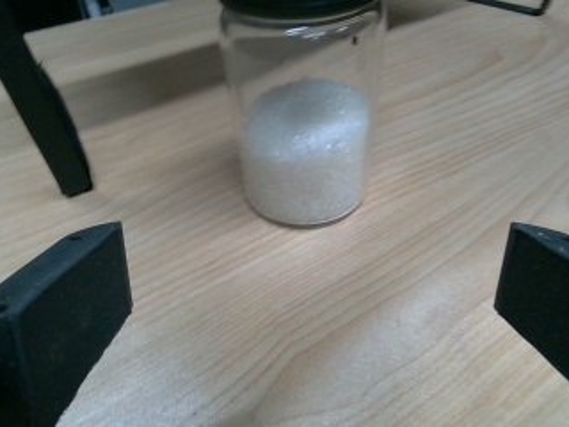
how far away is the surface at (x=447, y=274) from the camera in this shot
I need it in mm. 159 mm
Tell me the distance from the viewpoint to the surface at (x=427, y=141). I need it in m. 0.226 m
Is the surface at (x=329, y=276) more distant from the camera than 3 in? yep
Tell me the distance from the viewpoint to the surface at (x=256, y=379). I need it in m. 0.131 m
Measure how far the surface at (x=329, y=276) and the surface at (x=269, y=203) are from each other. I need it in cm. 4.4 cm
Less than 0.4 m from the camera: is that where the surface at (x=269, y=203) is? yep
